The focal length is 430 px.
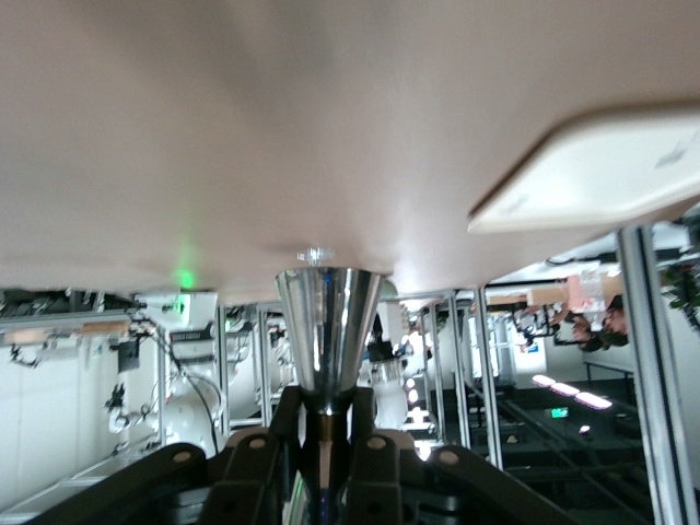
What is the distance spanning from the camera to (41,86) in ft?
0.68

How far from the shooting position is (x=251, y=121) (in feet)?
0.85

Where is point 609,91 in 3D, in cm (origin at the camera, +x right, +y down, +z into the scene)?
(15.3, -10.5, 25.0)

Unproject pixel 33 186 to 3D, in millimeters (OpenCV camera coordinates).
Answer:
(-256, -65, 336)

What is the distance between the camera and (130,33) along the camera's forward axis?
175 mm

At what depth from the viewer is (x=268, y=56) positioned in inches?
7.75

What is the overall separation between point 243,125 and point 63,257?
0.52m

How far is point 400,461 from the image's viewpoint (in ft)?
0.38

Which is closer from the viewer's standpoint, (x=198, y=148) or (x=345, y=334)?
(x=345, y=334)

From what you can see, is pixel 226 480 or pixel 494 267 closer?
pixel 226 480

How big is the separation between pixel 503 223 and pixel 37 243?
602 millimetres

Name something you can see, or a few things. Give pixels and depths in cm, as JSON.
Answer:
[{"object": "cup", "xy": [326, 329], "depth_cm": 13.9}]

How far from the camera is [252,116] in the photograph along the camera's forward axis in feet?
0.83

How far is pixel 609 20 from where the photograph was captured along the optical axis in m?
0.19

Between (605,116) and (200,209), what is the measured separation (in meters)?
0.36

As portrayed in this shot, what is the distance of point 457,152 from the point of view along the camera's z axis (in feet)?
1.08

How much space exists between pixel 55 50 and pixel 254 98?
0.09 meters
